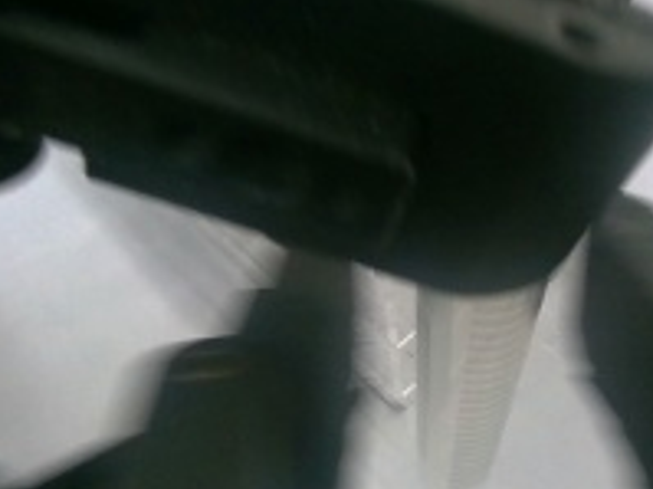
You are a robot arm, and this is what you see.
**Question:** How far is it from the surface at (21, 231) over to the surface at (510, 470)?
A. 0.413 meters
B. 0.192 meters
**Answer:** B

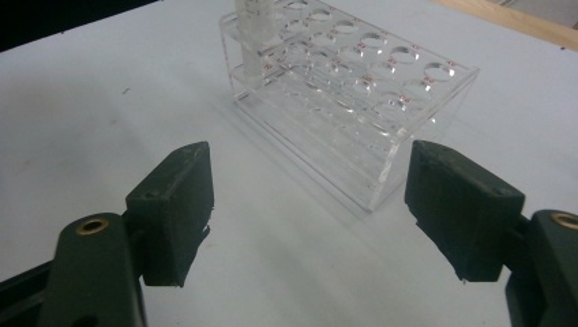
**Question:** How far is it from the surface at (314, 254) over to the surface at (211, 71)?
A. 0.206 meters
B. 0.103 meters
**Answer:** A

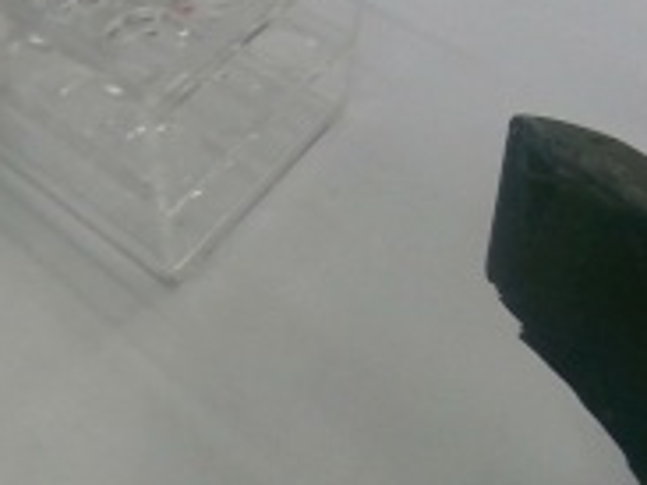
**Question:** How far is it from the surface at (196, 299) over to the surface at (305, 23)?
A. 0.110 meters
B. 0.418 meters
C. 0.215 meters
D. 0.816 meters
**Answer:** A

